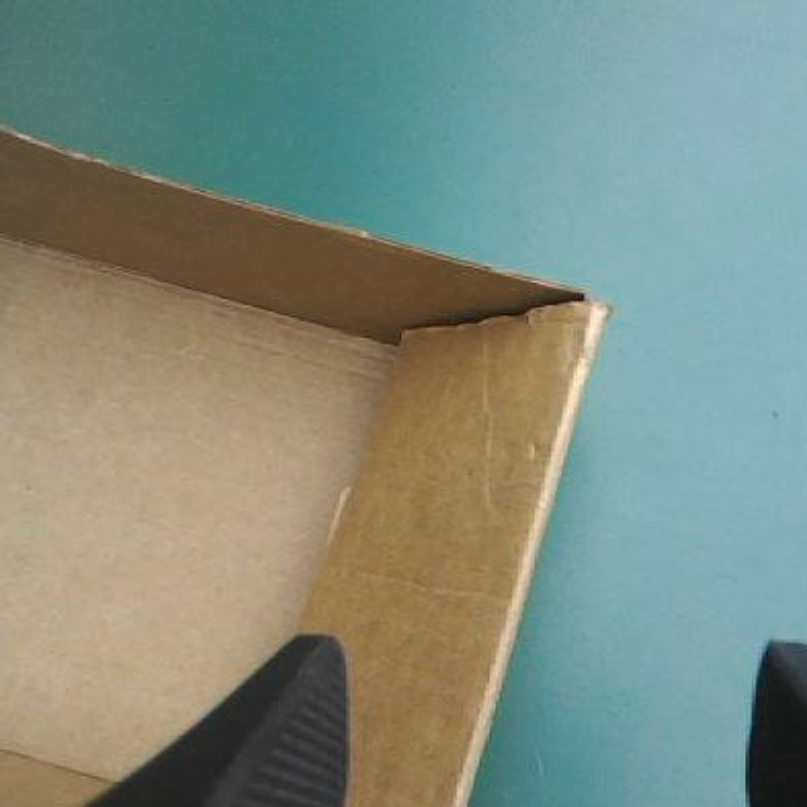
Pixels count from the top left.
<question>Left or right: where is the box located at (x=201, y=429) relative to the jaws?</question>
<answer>Left</answer>
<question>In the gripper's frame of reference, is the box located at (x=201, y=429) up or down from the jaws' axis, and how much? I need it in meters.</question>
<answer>Down by 0.056 meters</answer>
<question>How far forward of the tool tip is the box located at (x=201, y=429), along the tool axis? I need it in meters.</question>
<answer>0.253 meters</answer>
